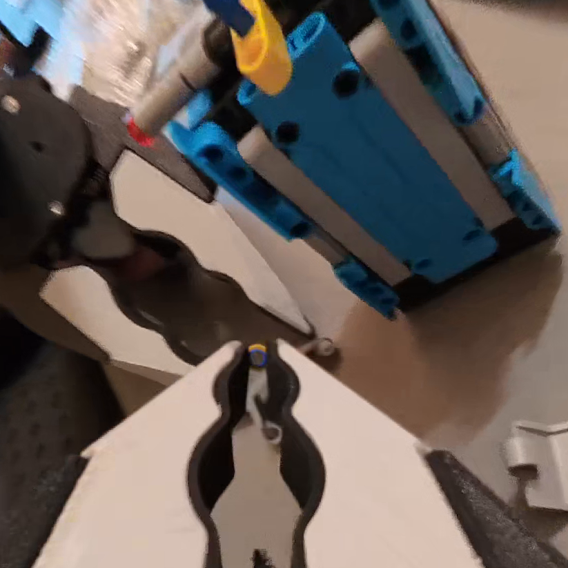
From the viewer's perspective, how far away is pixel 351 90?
132mm

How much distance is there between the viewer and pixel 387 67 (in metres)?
0.13

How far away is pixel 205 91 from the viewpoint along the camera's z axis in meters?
0.14

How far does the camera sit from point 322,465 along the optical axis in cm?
8.9

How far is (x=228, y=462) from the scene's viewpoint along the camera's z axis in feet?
0.34

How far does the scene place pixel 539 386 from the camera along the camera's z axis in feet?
0.53

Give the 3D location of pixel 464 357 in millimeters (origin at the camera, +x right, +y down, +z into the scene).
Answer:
(59, 27, 183)

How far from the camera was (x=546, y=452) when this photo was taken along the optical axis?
14.8 cm

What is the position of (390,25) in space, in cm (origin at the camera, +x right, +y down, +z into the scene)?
(2.0, -4.7, 12.2)

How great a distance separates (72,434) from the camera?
29.0 cm

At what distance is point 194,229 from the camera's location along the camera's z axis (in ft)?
0.75
